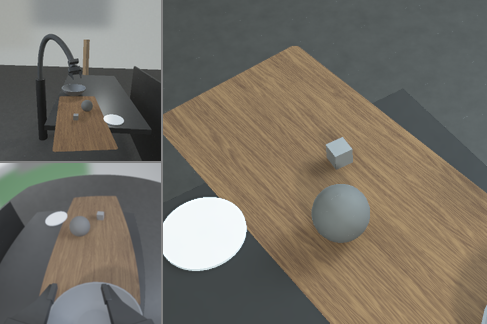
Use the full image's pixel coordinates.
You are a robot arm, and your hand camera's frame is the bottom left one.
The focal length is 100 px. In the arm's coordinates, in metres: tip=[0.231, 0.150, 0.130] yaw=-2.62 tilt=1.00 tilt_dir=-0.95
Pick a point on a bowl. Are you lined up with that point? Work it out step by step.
Bowl: at (85, 308)
Going straight down, the gripper lands at: (88, 300)
Gap right in the image ≈ -0.007 m
Gap up in the image ≈ -0.017 m
Image right, in the arm's axes = (cos(yaw), sin(yaw)) = (cos(-2.62), sin(-2.62)) = (-0.867, -0.498)
Image up, in the arm's axes = (-sin(yaw), cos(yaw)) = (0.498, -0.867)
Move = gap right × image right + gap up × image up = -0.007 × (-0.867, -0.498) + (-0.017) × (0.498, -0.867) = (-0.002, 0.018) m
Goal = tip + move = (0.231, 0.150) + (-0.002, 0.018) = (0.229, 0.168) m
Distance to move = √((-0.002)² + 0.018²) = 0.018 m
Lined up (within 0.02 m)? 0.018 < 0.02, so yes
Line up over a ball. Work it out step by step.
Ball: at (79, 226)
Going straight down, the gripper lands at: (88, 300)
Gap right in the image ≈ -0.013 m
Gap up in the image ≈ 0.193 m
Image right, in the arm's axes = (cos(yaw), sin(yaw)) = (cos(-2.62), sin(-2.62)) = (-0.867, -0.498)
Image up, in the arm's axes = (-sin(yaw), cos(yaw)) = (0.498, -0.867)
Move = gap right × image right + gap up × image up = -0.013 × (-0.867, -0.498) + 0.193 × (0.498, -0.867) = (0.107, -0.161) m
Goal = tip + move = (0.231, 0.150) + (0.107, -0.161) = (0.338, -0.011) m
Distance to move = √(0.107² + (-0.161)²) = 0.193 m
Lined up to begin with (within 0.02 m)? 0.193 ≥ 0.02, so no
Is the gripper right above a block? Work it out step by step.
Block: at (100, 215)
Going straight down, the gripper lands at: (88, 300)
Gap right in the image ≈ 0.059 m
Gap up in the image ≈ 0.285 m
Image right, in the arm's axes = (cos(yaw), sin(yaw)) = (cos(-2.62), sin(-2.62)) = (-0.867, -0.498)
Image up, in the arm's axes = (-sin(yaw), cos(yaw)) = (0.498, -0.867)
Move = gap right × image right + gap up × image up = 0.059 × (-0.867, -0.498) + 0.285 × (0.498, -0.867) = (0.091, -0.276) m
Goal = tip + move = (0.231, 0.150) + (0.091, -0.276) = (0.322, -0.126) m
Distance to move = √(0.091² + (-0.276)²) = 0.291 m
Lined up (within 0.02 m)? 0.291 ≥ 0.02, so no
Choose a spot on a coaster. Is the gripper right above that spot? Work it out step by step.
Coaster: at (56, 218)
Going straight down, the gripper lands at: (88, 300)
Gap right in the image ≈ -0.126 m
Gap up in the image ≈ 0.331 m
Image right, in the arm's axes = (cos(yaw), sin(yaw)) = (cos(-2.62), sin(-2.62)) = (-0.867, -0.498)
Image up, in the arm's axes = (-sin(yaw), cos(yaw)) = (0.498, -0.867)
Move = gap right × image right + gap up × image up = -0.126 × (-0.867, -0.498) + 0.331 × (0.498, -0.867) = (0.274, -0.224) m
Goal = tip + move = (0.231, 0.150) + (0.274, -0.224) = (0.505, -0.074) m
Distance to move = √(0.274² + (-0.224)²) = 0.354 m
Lined up (within 0.02 m)? 0.354 ≥ 0.02, so no
